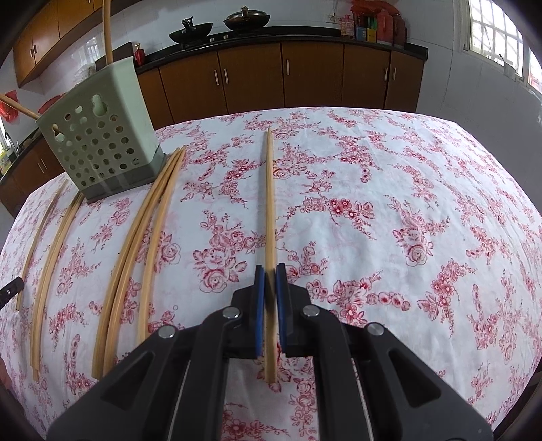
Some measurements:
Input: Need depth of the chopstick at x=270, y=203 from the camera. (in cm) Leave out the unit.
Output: 16.3
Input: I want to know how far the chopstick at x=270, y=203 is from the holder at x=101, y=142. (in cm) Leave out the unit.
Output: 18.5
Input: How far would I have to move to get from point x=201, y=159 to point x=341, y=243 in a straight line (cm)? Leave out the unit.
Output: 17.5
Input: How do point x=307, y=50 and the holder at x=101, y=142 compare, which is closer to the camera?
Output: holder at x=101, y=142
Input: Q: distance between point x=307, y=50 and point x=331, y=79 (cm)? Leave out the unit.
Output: 25.4
